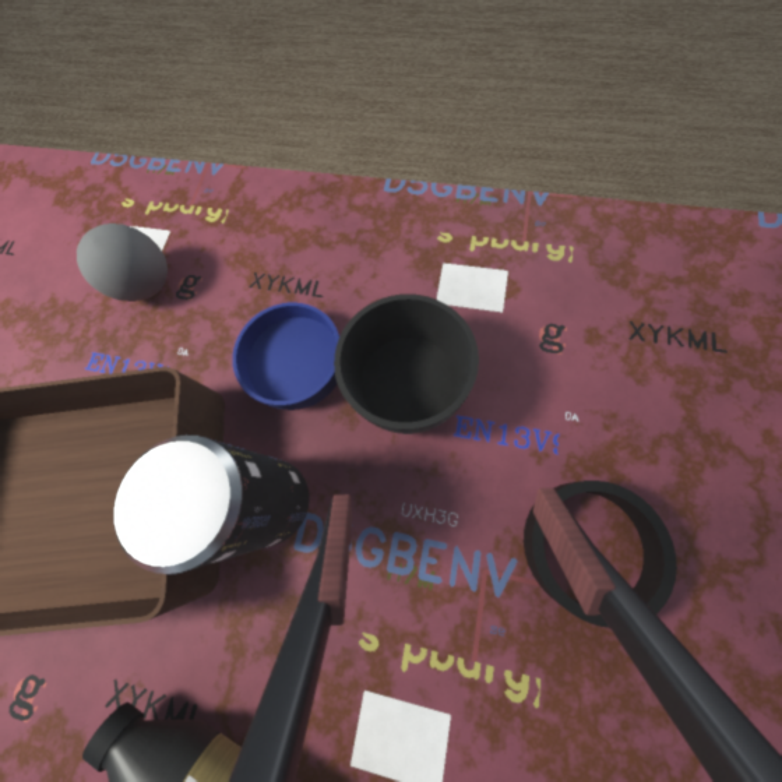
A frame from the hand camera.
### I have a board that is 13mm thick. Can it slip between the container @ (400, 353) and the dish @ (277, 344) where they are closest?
No

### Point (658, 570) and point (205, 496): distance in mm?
283mm

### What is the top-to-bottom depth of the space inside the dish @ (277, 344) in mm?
19mm

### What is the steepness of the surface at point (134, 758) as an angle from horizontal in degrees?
40 degrees

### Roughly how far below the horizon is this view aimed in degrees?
73 degrees

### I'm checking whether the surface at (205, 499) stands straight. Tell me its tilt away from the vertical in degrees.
90 degrees

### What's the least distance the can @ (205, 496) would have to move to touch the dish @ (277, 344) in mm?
41mm

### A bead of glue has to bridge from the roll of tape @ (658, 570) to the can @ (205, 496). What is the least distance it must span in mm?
164mm

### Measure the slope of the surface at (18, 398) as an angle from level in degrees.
90 degrees

